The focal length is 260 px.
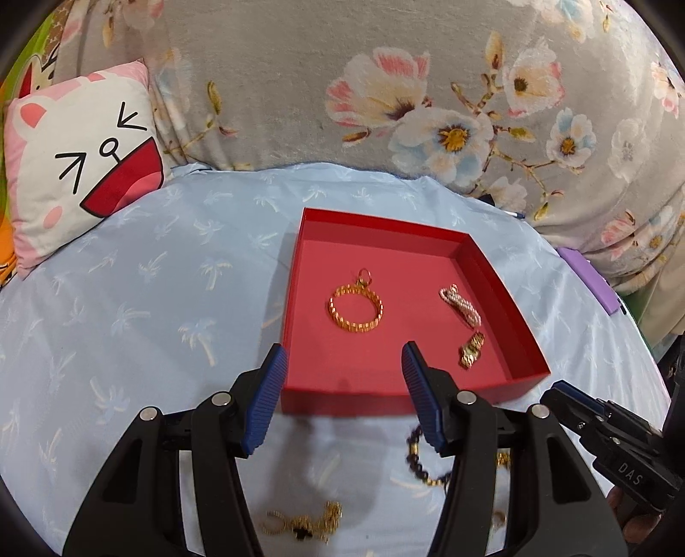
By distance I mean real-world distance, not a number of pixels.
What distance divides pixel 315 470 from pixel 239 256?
0.247m

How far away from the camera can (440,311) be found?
0.294 meters

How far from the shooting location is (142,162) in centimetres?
33.2

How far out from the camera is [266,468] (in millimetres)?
142

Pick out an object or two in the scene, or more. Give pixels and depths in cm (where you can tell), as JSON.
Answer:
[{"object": "red tray", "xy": [295, 274]}, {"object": "cat-face pillow", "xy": [81, 172]}, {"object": "grey floral blanket", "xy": [385, 85], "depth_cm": 37.4}, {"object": "gold ring-shaped bracelet", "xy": [355, 308]}]

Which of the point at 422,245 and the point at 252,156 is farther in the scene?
the point at 252,156

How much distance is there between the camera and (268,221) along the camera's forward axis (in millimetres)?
362

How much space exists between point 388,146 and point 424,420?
513mm

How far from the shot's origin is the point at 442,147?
0.468 metres

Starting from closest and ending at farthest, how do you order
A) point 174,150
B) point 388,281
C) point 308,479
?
point 308,479 < point 388,281 < point 174,150

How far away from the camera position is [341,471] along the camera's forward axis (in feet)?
0.489

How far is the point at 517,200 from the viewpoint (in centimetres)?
54.1

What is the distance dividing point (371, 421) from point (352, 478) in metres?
0.050

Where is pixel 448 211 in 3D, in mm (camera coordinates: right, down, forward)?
(200, -127, 458)

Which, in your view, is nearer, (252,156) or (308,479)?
(308,479)

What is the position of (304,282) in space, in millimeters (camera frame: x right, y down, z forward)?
(-42, 4, 291)

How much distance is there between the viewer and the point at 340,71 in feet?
1.163

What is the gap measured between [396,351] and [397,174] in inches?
16.50
